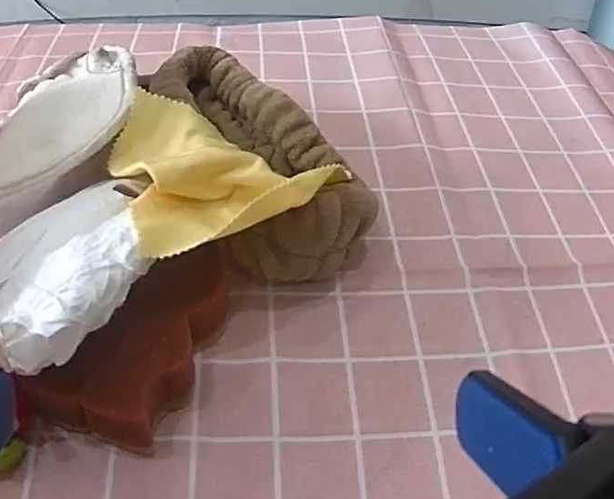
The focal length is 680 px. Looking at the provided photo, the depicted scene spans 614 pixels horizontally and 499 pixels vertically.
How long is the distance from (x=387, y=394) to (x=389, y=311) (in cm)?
5.6

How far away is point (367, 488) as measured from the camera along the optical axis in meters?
0.306

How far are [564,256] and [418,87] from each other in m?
0.210

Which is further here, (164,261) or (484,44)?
(484,44)

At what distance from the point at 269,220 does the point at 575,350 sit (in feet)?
0.623

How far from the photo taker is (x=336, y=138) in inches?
19.64

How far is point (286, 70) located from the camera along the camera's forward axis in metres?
0.569

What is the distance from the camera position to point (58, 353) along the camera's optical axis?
273mm

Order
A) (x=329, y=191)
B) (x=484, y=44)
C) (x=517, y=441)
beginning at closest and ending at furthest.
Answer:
1. (x=517, y=441)
2. (x=329, y=191)
3. (x=484, y=44)

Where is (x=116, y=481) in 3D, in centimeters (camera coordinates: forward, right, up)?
(29.7, -8.6, -10.8)

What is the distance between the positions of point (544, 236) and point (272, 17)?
1255mm

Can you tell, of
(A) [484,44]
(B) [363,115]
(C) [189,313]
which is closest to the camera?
(C) [189,313]

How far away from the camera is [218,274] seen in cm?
35.0

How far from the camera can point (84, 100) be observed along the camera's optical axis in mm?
401

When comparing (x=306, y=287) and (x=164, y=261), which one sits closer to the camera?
(x=164, y=261)

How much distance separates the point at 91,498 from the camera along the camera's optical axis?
289mm

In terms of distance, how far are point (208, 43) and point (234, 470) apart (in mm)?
417

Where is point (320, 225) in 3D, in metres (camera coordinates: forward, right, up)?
(0.355, 0.007, 0.012)

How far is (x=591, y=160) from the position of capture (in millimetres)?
505

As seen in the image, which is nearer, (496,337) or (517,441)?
(517,441)

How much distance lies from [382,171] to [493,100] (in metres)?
0.150

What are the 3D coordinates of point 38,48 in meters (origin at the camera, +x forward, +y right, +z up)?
(0.584, -0.248, 0.186)

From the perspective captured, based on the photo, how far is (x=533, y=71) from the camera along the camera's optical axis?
599mm
